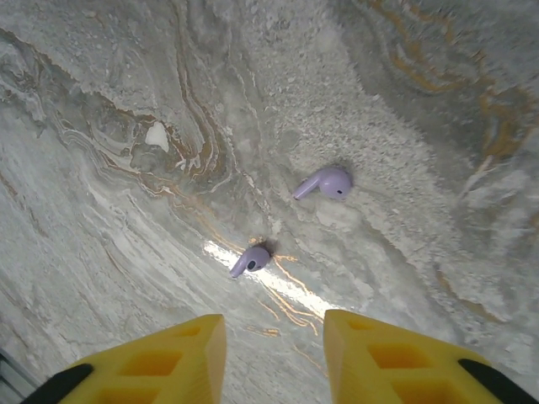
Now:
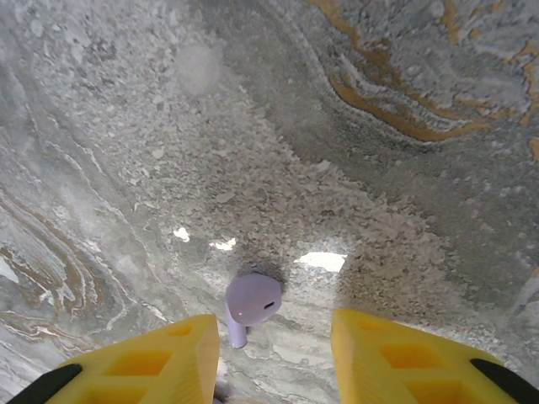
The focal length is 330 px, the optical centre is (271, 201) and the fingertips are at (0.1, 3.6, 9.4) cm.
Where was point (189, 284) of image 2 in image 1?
[279, 161]
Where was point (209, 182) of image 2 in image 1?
[313, 99]
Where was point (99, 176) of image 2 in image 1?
[252, 88]
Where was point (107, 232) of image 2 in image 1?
[241, 123]
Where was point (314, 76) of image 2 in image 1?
[382, 51]
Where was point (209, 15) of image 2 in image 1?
[341, 17]
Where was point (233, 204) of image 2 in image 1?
[322, 113]
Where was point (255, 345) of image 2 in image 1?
[305, 210]
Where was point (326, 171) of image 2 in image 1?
[376, 100]
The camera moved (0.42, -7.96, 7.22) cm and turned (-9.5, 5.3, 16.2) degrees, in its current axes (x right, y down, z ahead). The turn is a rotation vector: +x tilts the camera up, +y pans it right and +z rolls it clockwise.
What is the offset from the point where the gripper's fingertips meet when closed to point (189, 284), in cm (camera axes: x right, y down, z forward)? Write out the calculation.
Match in image 1: (279, 161)
Lens distortion: small
With the camera's turn undone = (279, 161) rotated by (9.5, -5.3, -16.2) degrees = (229, 108)
Parallax in y = 108 - 284 = -176 px
Pixels from centre = 108 - 201 = -93 px
Depth = (focal length * move down - pixels from centre * move ahead) / parallax = (330 * (-7.96) - (-93) * 7.22) / (-176) = (-2626.8 - (-671.46)) / (-176) = -1955.34 / (-176) = 11.1 cm
Right of the camera = (x - centre x) * depth / focal length = (189 - 271) * 11.1 / 330 = -2.8 cm
Down from the camera = (y - centre y) * depth / focal length = (284 - 201) * 11.1 / 330 = 2.8 cm
From the fingertips = (right, down, depth) - fingertips = (-2.8, 2.8, 11.1) - (0.1, 3.6, 9.4) = (-2.9, -0.8, 1.7) cm
Would closing now pinch that exact spot? no
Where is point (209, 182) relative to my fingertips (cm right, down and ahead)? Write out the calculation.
Match in image 1: (313, 99)
Lens distortion: small
With the camera's turn undone = (313, 99) rotated by (9.5, -5.3, -16.2) degrees = (244, 32)
Parallax in y = 32 - 182 = -150 px
Pixels from centre = 32 - 201 = -169 px
Depth = (focal length * move down - pixels from centre * move ahead) / parallax = (330 * (-7.96) - (-169) * 7.22) / (-150) = (-2626.8 - (-1220.18)) / (-150) = -1406.62 / (-150) = 9.4 cm
Right of the camera = (x - centre x) * depth / focal length = (209 - 271) * 9.4 / 330 = -1.8 cm
Down from the camera = (y - centre y) * depth / focal length = (182 - 201) * 9.4 / 330 = -0.5 cm
From the fingertips = (right, down, depth) - fingertips = (-1.8, -0.5, 9.4) - (0.1, 3.6, 9.4) = (-1.9, -4.1, 0.0) cm
Would closing now pinch that exact spot? no
